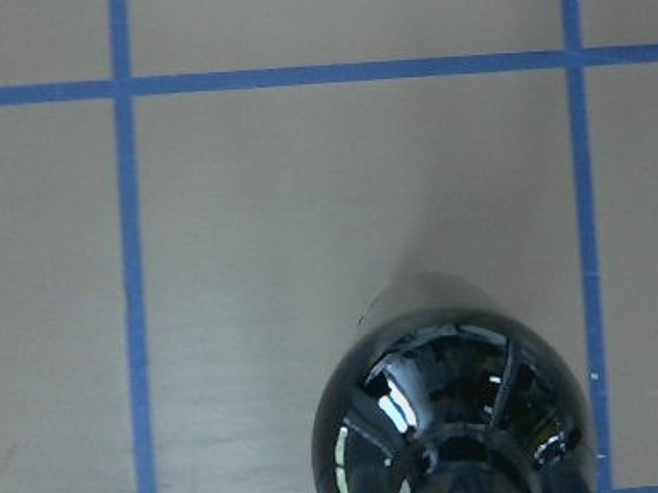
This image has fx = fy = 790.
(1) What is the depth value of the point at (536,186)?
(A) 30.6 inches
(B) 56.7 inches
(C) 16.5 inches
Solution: C
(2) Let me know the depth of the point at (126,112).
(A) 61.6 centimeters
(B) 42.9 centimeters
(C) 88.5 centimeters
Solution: B
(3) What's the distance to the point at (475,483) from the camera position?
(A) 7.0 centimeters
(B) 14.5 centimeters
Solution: B
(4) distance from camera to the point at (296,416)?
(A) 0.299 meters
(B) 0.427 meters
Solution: B
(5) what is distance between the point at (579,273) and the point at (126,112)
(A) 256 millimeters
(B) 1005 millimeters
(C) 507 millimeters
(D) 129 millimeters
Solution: A
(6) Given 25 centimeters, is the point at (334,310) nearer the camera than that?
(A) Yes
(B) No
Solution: B
